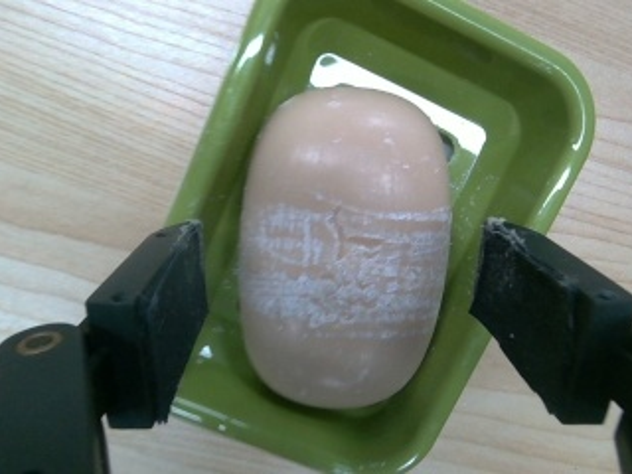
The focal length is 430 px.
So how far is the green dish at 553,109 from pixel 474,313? My estimate is 0.06 metres.
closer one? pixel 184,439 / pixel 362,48 That would be pixel 362,48.
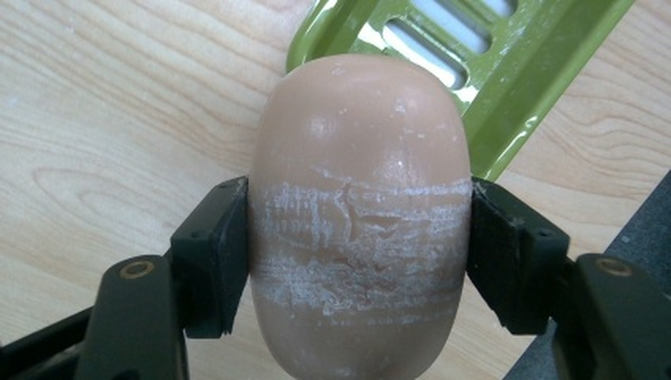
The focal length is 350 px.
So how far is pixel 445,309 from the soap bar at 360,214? My estimate is 0.03 metres.
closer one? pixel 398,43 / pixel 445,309 That would be pixel 445,309.
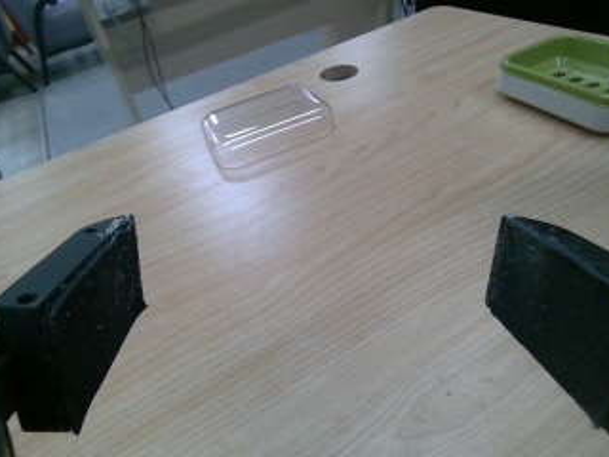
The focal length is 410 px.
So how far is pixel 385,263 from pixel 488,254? My estimate is 0.07 metres.
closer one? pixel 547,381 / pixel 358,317 That would be pixel 547,381.
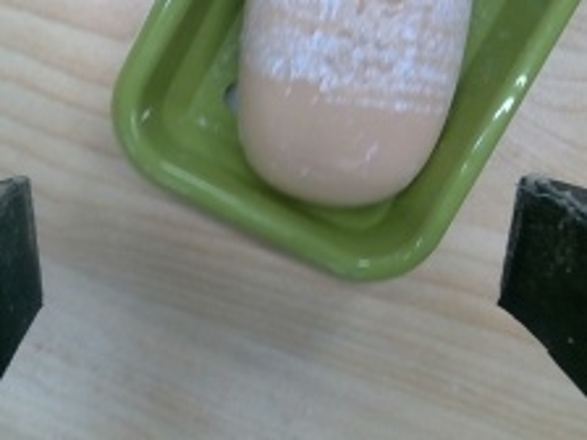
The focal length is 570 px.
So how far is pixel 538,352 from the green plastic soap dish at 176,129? My estimate is 0.15 metres.
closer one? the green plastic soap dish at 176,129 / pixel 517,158 That would be the green plastic soap dish at 176,129.
